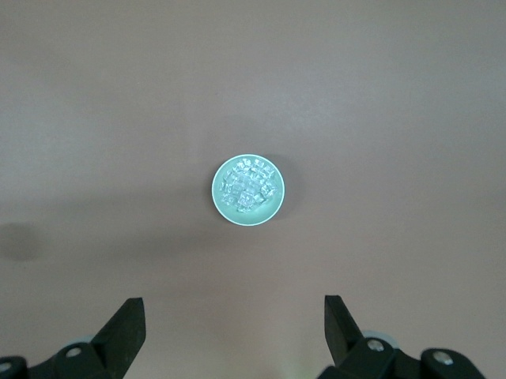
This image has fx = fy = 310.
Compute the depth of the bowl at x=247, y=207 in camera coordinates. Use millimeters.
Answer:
598 millimeters
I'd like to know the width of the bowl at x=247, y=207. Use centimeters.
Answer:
13.6 centimeters
